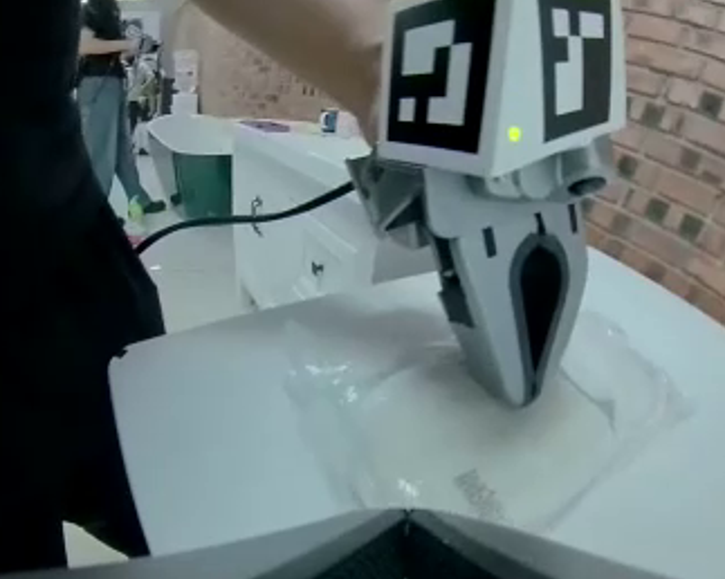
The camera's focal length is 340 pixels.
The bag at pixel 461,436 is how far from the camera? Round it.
18 cm
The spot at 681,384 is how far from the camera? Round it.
26 cm
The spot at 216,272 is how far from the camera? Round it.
182 cm
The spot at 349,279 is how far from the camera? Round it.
68 cm
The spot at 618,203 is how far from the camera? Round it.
62 cm
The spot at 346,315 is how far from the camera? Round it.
28 cm
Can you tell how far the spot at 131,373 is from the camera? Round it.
19 cm
